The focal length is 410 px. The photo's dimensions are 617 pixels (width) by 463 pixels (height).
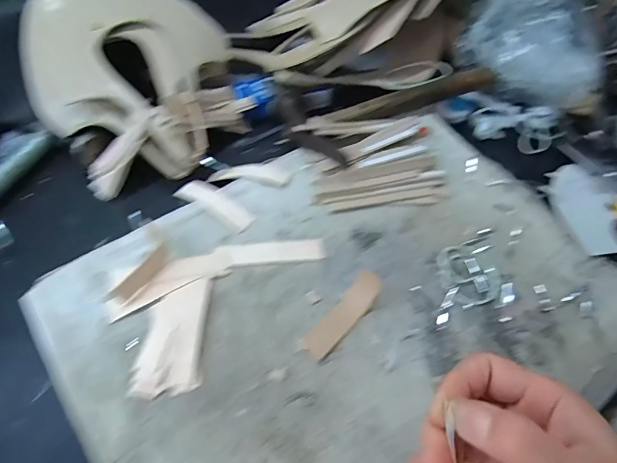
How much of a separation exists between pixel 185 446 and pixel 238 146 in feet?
0.936

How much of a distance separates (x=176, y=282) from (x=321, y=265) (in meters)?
0.115

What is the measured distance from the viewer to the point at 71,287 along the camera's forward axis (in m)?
0.314

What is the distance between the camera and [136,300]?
0.306m

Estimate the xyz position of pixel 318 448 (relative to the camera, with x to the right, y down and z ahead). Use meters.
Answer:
(0.006, 0.139, 0.261)

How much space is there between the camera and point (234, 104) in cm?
43.7

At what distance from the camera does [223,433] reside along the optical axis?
266 mm

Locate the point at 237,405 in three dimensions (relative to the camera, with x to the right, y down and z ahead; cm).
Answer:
(-4.8, 11.8, 27.5)

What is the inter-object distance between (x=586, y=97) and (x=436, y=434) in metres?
0.391

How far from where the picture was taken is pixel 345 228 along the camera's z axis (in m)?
0.351

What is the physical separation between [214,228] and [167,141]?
0.104 metres

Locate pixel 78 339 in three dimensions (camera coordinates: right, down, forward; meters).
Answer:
(-0.168, 0.078, 0.296)

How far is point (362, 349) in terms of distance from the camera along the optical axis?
0.968 feet

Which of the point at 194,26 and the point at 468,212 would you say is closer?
the point at 468,212

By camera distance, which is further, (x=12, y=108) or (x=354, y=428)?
(x=12, y=108)

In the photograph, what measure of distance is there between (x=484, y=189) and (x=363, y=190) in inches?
4.61

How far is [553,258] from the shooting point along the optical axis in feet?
1.124

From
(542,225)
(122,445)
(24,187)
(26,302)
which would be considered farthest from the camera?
(24,187)

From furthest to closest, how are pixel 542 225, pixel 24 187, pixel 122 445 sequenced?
pixel 24 187
pixel 542 225
pixel 122 445

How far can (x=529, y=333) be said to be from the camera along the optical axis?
305 mm

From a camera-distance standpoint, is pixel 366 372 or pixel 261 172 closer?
pixel 366 372

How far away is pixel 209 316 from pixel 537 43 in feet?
1.350

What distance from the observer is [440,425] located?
0.179 meters
